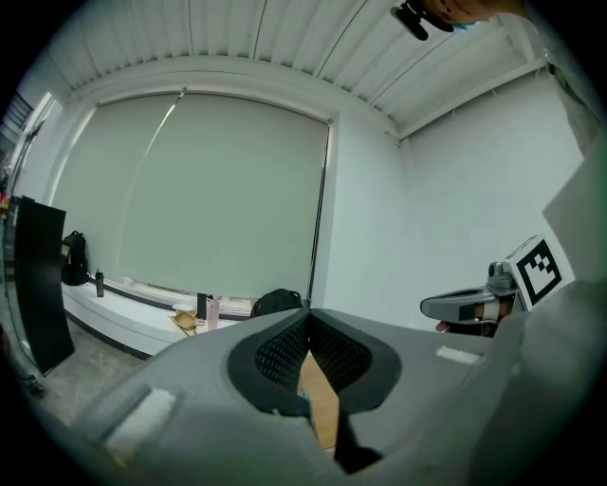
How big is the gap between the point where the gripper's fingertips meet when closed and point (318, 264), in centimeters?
111.2

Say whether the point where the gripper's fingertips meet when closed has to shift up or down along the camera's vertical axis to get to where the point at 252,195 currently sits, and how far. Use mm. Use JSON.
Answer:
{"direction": "up", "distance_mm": 427}

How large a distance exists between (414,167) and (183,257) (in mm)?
2525

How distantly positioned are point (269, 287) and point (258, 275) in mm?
132

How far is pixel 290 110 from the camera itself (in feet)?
4.04

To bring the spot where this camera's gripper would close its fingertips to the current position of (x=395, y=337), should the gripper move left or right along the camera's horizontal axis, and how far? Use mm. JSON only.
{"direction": "right", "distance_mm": 36}

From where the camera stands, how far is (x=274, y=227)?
1143 millimetres

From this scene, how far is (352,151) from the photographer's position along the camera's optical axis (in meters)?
1.22

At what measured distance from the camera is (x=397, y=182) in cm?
142.6

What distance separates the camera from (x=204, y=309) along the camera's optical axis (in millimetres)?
930

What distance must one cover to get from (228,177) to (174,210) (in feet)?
1.62

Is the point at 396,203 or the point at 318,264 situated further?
the point at 396,203

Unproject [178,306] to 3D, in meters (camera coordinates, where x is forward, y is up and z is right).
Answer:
(0.895, -0.538, -1.047)

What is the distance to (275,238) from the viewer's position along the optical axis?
3.750 ft

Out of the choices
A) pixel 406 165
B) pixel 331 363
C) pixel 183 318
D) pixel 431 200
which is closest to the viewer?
pixel 331 363

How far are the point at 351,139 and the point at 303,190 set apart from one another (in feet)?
2.47

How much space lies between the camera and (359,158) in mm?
1241

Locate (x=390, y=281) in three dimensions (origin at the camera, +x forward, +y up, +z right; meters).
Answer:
(1.281, -0.402, 0.845)

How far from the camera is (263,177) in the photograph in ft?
3.68

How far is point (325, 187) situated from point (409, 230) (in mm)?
1079

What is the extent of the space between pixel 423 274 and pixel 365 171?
121.0cm

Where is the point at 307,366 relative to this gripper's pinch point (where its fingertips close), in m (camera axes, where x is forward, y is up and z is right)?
(0.491, -0.598, 0.004)

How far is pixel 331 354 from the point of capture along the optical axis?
0.07 metres

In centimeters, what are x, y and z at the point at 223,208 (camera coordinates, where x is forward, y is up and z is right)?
(100.4, 25.4, -63.4)

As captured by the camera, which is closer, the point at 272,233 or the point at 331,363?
the point at 331,363

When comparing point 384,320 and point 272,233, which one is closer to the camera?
point 272,233

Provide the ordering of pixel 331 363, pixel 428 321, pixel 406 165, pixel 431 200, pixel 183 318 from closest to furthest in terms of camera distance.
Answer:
pixel 331 363 → pixel 183 318 → pixel 428 321 → pixel 431 200 → pixel 406 165
